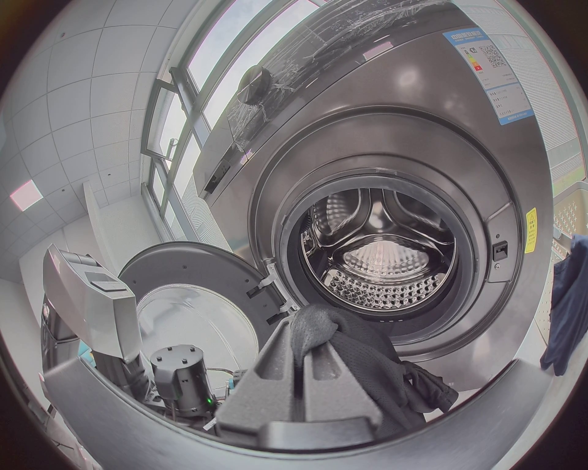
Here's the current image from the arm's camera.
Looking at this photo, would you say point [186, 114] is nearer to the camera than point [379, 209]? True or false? false
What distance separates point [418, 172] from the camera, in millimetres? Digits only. 136
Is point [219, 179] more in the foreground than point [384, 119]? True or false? false
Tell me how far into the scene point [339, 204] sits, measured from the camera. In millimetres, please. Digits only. 503
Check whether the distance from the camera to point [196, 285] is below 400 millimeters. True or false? true
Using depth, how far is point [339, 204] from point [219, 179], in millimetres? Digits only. 363
